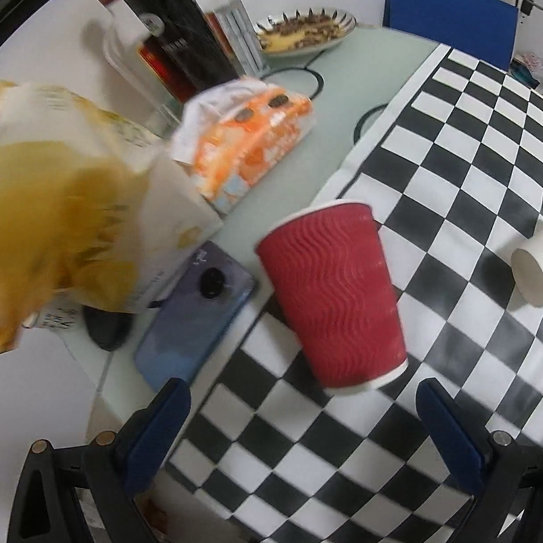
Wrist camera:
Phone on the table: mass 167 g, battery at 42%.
How far apart are the blue phone at (193, 313) and the checkered cloth at (456, 184) in real space, point to point?
=> approximately 0.281 m
How far apart, point to point, are the orange tissue pack at (251, 144) and the red ribbed paper cup at (333, 295)?
=> approximately 0.156 m
Does a 0.032 m opening suffice to grasp the red ribbed paper cup at (333, 295) across its width? Return a boolean.
=> false
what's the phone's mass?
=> 167 g
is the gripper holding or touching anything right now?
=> No, the jaws are open and nothing is between their pads.
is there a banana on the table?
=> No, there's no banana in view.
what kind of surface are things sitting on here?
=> A pale tabletop partly covered by a black-and-white checkered cloth.
